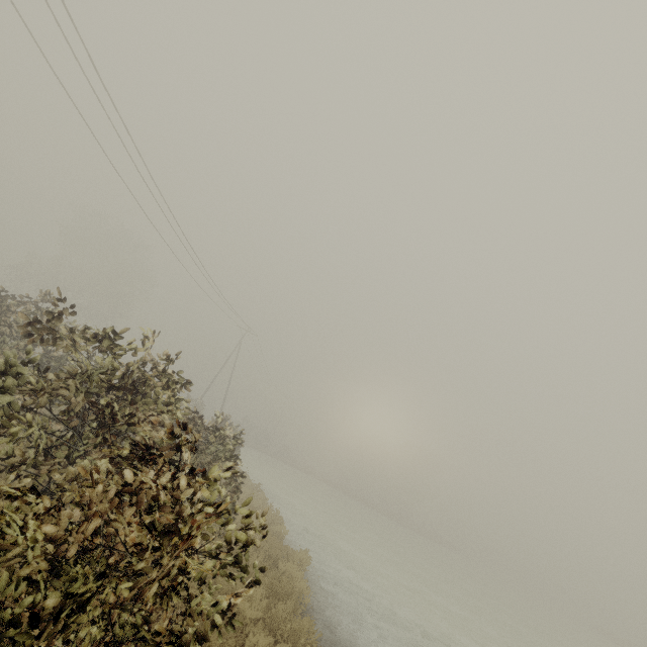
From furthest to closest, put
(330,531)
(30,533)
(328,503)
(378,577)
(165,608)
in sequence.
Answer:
(328,503)
(330,531)
(378,577)
(165,608)
(30,533)

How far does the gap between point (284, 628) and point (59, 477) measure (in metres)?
5.45

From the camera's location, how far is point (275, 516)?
42.7 feet

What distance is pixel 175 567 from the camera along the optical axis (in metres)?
1.92

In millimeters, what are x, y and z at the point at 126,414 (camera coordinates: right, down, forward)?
(-2688, 1251, 4422)

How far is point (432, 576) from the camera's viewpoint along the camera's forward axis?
24312 mm

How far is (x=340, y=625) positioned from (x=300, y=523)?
1014 centimetres

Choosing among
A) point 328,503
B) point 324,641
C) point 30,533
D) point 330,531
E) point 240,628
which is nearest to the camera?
point 30,533

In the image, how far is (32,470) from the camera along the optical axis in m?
7.01

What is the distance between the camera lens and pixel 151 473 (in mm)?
2455

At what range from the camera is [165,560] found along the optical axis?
2.15 metres

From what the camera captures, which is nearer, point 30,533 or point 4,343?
point 30,533

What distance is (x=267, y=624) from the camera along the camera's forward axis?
6.32 m

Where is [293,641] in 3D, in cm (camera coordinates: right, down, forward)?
(-55, 585, 596)

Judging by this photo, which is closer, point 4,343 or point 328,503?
point 4,343

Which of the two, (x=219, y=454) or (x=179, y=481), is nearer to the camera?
(x=179, y=481)

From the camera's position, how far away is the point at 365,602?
36.6 feet
